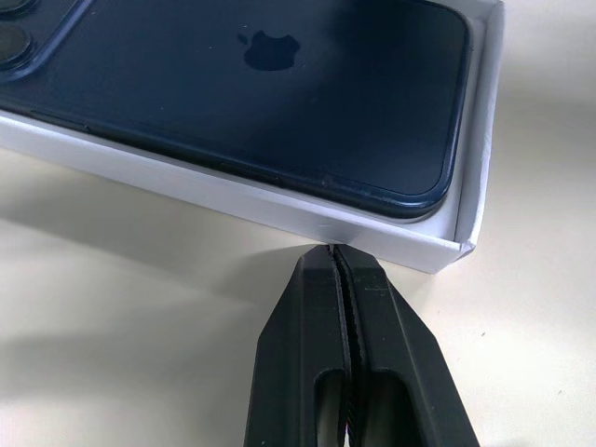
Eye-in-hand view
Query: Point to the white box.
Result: <279, 207>
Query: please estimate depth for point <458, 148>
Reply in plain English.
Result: 10.4 cm.
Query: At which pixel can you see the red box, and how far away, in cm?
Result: I don't see any red box in this image.
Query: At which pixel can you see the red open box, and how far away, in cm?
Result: I can't see the red open box here.
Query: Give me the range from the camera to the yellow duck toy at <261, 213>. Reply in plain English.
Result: I don't see any yellow duck toy in this image.
